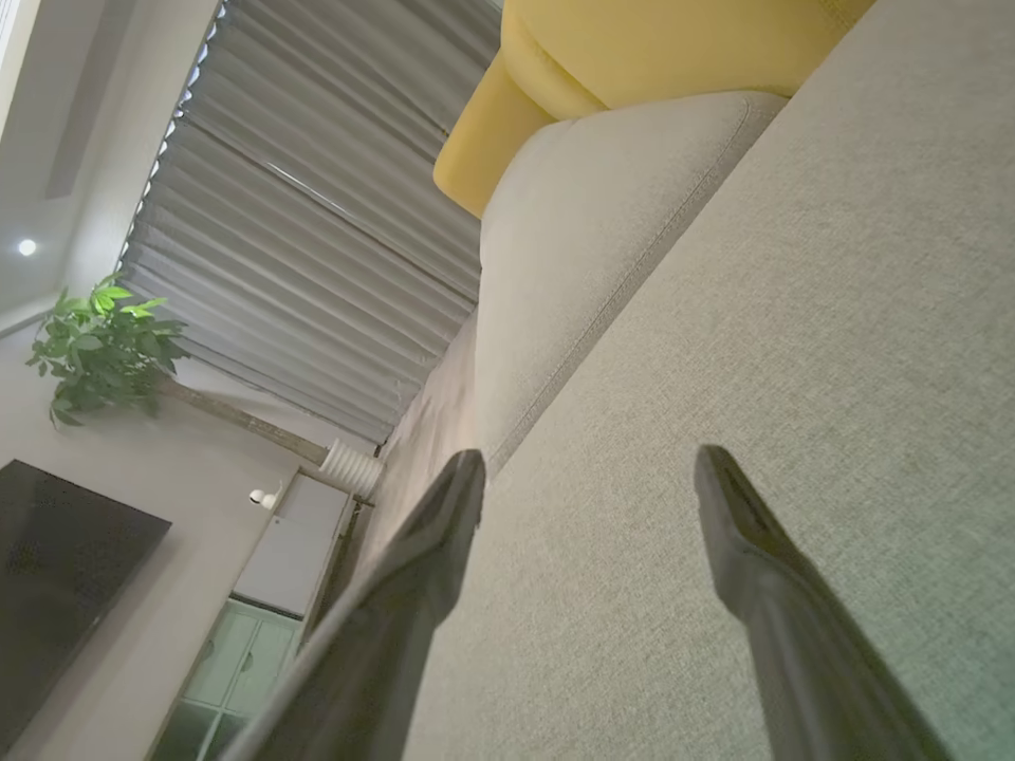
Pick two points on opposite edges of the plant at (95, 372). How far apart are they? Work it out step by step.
Actual span ≈ 73.4 cm
Endpoints: (68, 424), (133, 304)
Apparent span = sqrt((133 - 68)^2 + (424 - 304)^2) = 136 px
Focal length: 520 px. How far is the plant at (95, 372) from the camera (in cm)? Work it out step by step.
Depth = focal length * actual span / apparent span = 520 * 73.4 / 136 = 280.6 cm
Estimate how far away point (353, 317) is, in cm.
368.1
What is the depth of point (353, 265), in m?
3.513
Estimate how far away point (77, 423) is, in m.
2.646
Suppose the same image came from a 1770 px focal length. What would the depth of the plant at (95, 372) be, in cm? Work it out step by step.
Depth = focal length * actual span / apparent span = 1770 * 73.4 / 136 = 955.3 cm
